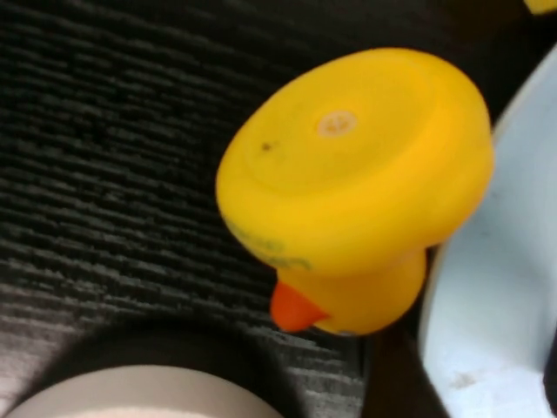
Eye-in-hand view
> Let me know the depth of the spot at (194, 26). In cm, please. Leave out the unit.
12.3
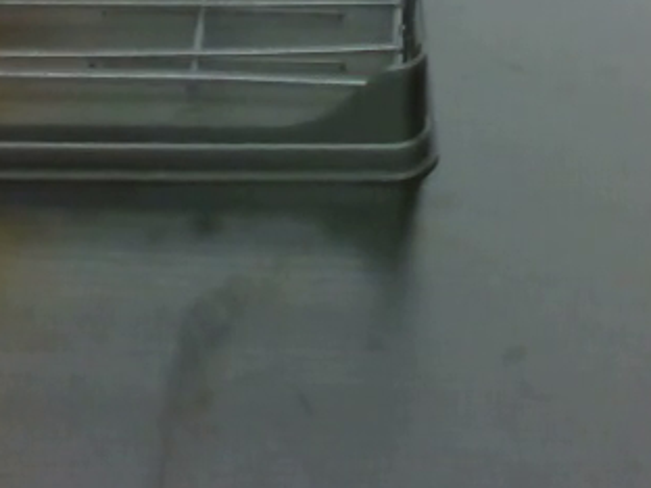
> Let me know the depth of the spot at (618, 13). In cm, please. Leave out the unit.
49.2
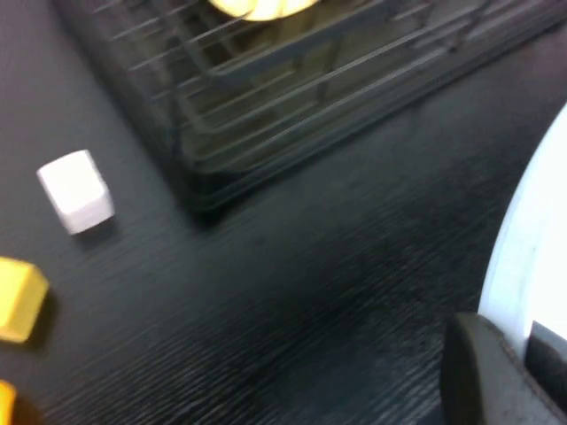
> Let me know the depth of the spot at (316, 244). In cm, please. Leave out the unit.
38.6
